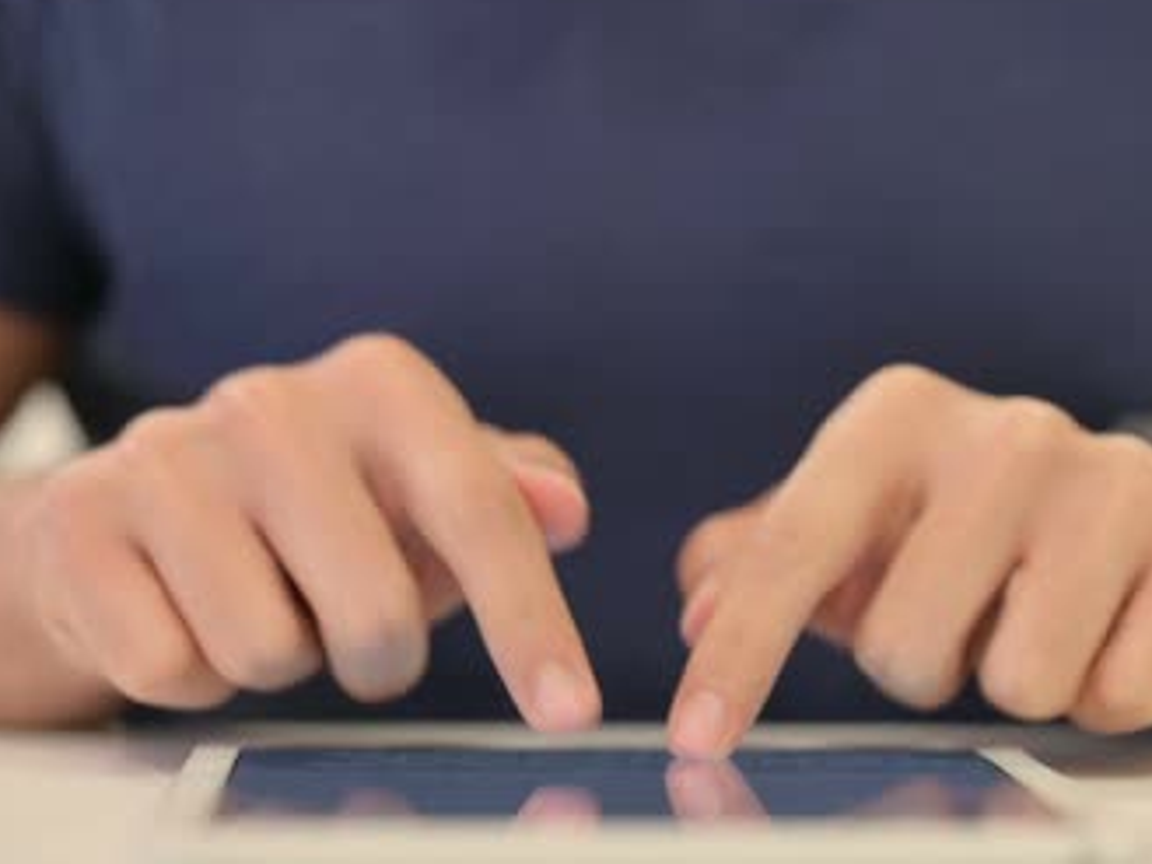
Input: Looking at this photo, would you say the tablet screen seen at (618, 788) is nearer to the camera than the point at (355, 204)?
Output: yes
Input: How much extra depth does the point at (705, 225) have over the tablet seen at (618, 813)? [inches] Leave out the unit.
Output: 11.0
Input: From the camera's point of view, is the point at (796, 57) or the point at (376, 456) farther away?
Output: point at (796, 57)
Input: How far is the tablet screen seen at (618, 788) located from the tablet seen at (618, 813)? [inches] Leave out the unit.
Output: 1.2
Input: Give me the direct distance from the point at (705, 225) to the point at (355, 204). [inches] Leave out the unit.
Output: 3.8
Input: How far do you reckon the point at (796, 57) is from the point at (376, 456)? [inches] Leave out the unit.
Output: 10.3
